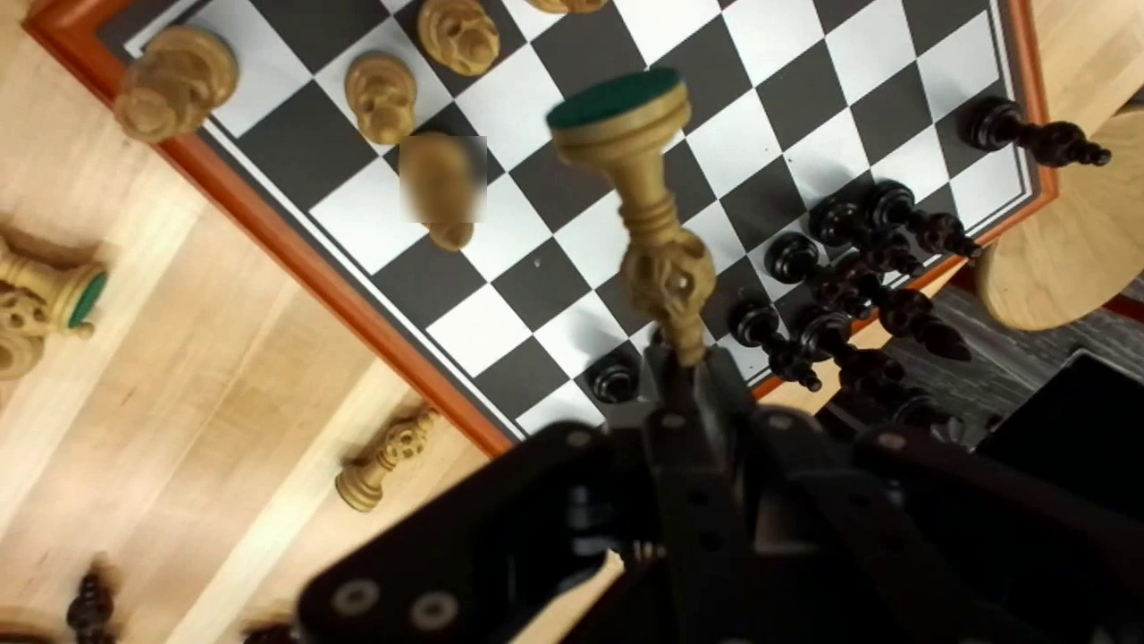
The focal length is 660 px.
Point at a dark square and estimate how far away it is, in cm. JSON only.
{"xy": [304, 144], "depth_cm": 27.2}
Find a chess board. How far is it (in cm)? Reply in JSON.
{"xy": [836, 83], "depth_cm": 32.5}
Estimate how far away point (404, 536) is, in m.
0.093
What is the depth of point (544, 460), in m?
0.111
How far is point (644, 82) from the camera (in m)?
0.131
